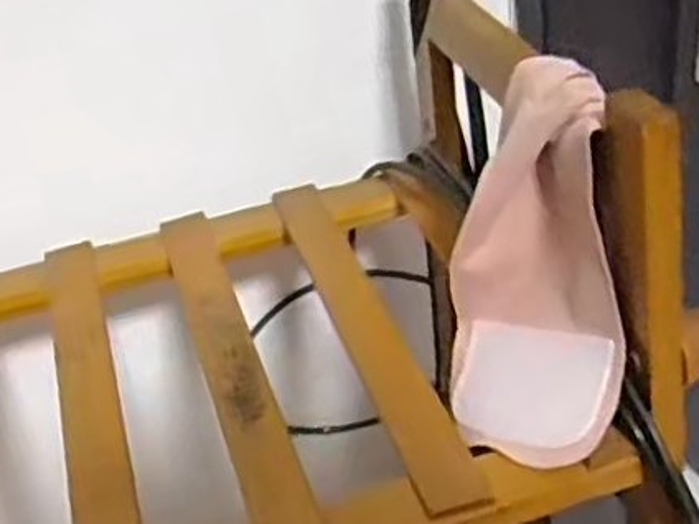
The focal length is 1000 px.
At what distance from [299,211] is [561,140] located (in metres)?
0.17

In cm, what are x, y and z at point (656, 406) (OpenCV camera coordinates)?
(9.5, 4.5, 30.8)

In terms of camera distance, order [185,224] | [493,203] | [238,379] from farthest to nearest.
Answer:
[185,224] → [238,379] → [493,203]

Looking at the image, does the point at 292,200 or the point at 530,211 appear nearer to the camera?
the point at 530,211

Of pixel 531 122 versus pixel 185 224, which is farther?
pixel 185 224

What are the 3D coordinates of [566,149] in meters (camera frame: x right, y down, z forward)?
(0.066, -0.034, 0.303)

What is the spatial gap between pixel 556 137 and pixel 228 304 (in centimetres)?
15.5

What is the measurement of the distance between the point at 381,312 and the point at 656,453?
0.11 metres

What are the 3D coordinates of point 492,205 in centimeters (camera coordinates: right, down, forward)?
(4.7, -1.9, 32.6)

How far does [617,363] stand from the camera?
0.31 metres

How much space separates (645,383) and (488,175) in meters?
0.08

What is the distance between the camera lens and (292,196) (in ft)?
1.51

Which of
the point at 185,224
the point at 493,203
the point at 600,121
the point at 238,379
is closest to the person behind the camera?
the point at 600,121

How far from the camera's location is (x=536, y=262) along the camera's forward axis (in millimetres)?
339

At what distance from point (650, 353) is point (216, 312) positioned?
172 millimetres

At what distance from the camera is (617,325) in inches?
12.17

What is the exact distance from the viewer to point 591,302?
317 millimetres

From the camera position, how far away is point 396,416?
33.8 centimetres

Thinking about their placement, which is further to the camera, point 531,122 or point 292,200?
point 292,200

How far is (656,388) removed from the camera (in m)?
0.31

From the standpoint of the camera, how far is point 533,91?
0.32 m

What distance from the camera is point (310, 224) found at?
17.24 inches
